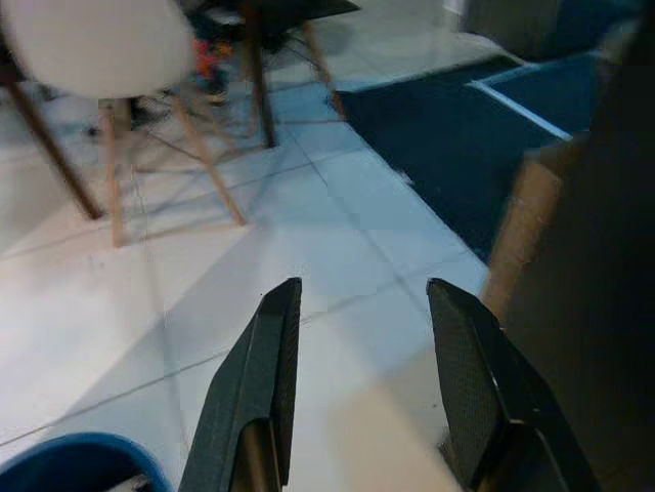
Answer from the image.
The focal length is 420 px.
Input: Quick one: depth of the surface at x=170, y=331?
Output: Approx. 37.1 inches
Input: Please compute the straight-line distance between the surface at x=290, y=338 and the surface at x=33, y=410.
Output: Approx. 39.5 inches
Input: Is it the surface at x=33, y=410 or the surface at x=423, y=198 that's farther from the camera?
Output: The surface at x=423, y=198
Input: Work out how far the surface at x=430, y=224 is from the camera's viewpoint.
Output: Approx. 44.5 inches
